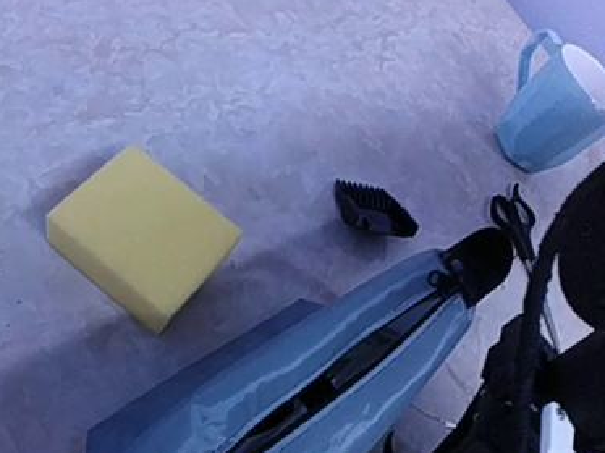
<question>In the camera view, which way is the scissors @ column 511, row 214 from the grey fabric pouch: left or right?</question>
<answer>Right</answer>
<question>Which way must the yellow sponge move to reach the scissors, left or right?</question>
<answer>Right</answer>
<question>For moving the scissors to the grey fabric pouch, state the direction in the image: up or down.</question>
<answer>Down</answer>
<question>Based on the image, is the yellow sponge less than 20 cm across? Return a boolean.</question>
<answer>True</answer>
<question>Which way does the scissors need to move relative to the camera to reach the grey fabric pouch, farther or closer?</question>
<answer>Closer</answer>
